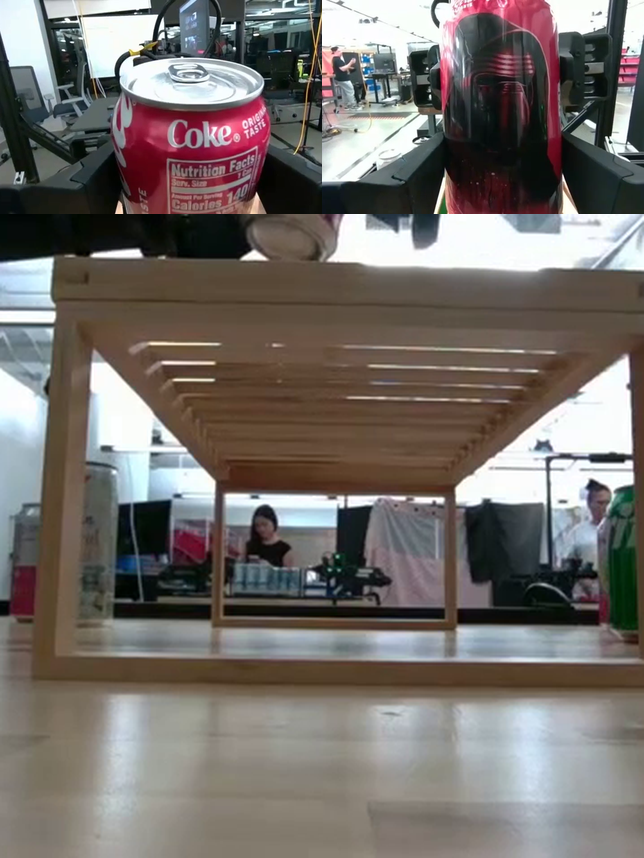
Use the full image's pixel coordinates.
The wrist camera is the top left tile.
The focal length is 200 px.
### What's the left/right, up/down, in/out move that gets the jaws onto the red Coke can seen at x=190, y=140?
left: 0.5 cm, up: 2.5 cm and back: 4.2 cm

